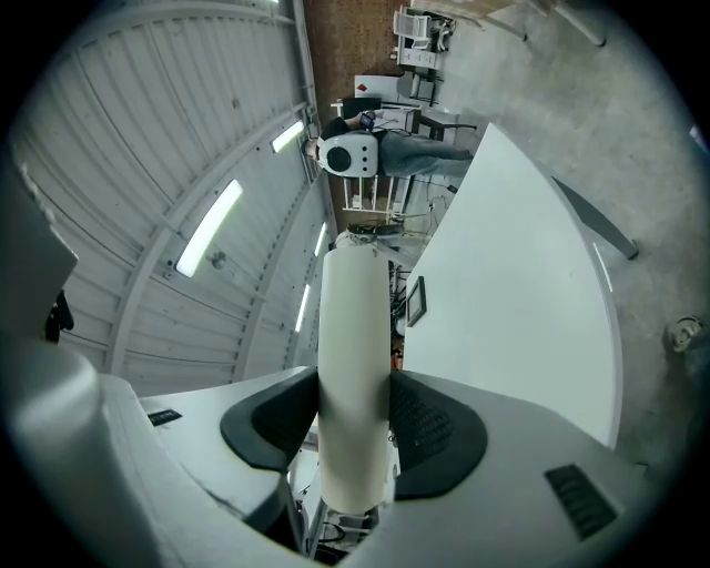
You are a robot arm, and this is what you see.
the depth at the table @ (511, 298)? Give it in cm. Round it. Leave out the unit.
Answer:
15
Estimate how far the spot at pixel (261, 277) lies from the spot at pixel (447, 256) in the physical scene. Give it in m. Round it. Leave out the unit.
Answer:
3.14
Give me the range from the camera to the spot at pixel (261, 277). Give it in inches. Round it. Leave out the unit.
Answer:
111
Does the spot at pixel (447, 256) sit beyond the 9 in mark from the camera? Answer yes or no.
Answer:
Yes.
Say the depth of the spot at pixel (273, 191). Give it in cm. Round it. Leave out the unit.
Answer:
276
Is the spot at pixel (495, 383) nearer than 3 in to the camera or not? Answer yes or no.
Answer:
No.
